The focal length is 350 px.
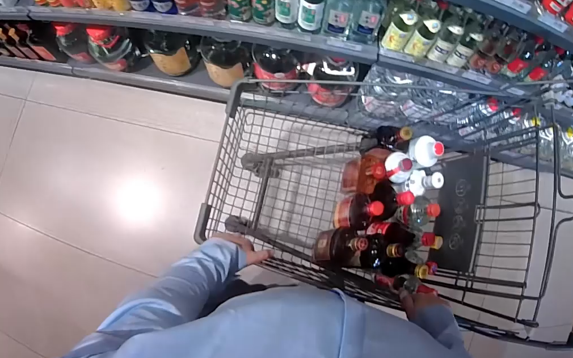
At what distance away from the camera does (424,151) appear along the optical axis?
2.653 feet

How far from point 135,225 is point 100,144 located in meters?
0.379

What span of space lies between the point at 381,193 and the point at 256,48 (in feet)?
2.042

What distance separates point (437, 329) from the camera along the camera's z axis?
50.1 cm

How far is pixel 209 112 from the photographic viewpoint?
1387 mm

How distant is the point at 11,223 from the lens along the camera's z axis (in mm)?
1230

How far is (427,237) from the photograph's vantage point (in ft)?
2.338

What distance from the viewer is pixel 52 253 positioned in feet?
4.044

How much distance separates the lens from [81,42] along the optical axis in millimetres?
1099

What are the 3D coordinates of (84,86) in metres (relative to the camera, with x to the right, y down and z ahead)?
(-0.890, -0.408, 1.330)

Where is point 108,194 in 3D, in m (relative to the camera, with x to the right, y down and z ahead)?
(-0.733, 0.079, 1.322)

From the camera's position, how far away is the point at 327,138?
3.153ft

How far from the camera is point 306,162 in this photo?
3.203 ft

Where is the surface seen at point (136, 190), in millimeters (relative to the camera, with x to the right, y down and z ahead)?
(-604, 55, 1335)

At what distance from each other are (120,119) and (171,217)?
1.553ft

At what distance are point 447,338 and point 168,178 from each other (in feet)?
3.875
